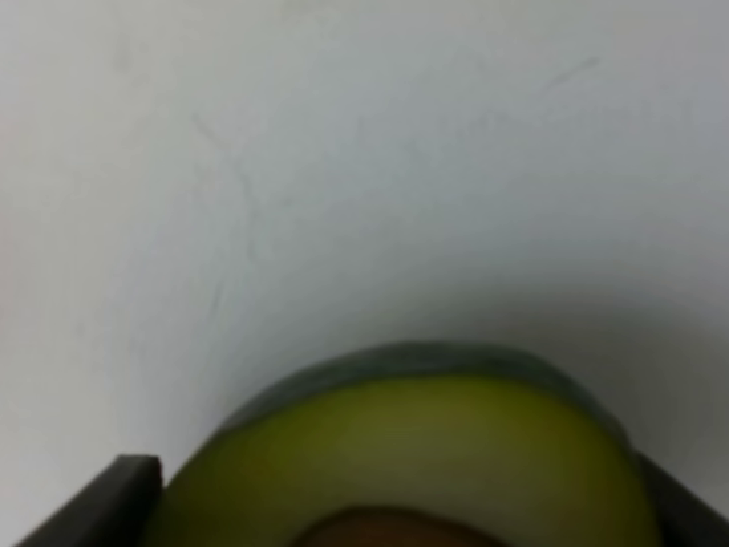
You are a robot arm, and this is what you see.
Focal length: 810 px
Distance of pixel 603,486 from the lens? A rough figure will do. 9 centimeters
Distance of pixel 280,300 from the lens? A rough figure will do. 14 centimeters
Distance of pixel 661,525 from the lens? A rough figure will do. 11 centimeters
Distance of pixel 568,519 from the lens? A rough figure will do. 9 centimeters
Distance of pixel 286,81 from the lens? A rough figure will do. 13 centimeters
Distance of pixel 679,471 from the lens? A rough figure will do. 11 centimeters
